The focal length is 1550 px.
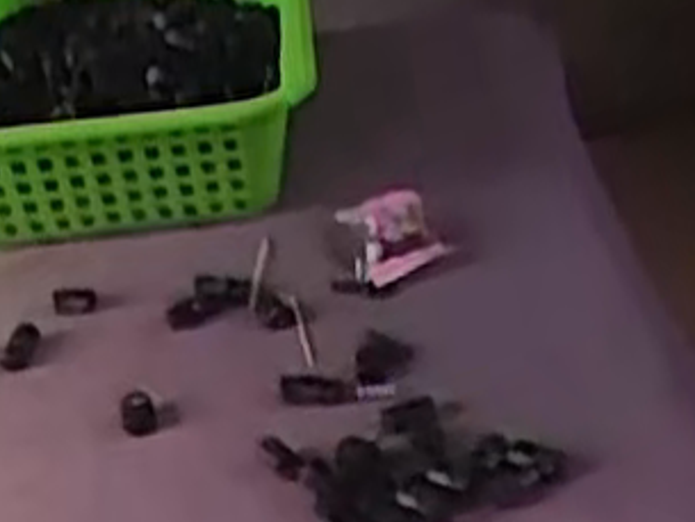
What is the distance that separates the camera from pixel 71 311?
0.765 meters

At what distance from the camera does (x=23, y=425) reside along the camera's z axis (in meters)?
0.682

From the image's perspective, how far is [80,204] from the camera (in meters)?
0.801

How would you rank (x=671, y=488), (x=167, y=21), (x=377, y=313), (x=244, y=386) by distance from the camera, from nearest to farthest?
(x=671, y=488) < (x=244, y=386) < (x=377, y=313) < (x=167, y=21)

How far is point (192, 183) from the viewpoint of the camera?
806 mm

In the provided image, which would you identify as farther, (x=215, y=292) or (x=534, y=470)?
(x=215, y=292)

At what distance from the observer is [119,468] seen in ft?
2.156

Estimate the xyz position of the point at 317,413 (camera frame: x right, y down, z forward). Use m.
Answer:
(-0.013, 0.065, 0.669)

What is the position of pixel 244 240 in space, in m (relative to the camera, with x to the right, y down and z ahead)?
(-0.053, -0.011, 0.809)

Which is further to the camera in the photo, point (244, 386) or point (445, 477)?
point (244, 386)

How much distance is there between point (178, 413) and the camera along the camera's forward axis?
0.682m

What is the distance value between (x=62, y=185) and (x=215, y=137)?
0.268 ft

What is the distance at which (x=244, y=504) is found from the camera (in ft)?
2.040

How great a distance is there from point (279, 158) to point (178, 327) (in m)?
0.123

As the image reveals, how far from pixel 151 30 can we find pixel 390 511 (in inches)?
17.73

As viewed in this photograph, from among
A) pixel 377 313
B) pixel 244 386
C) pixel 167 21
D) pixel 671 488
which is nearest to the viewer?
pixel 671 488

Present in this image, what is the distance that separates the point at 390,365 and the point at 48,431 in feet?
0.492

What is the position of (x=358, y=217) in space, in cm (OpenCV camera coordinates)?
(0.6, -2.2, 78.5)

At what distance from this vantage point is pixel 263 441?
24.86 inches

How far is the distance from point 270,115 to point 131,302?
4.55 inches

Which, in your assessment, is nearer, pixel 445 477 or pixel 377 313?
pixel 445 477

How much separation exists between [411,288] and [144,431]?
0.163m

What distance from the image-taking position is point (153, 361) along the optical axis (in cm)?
72.0
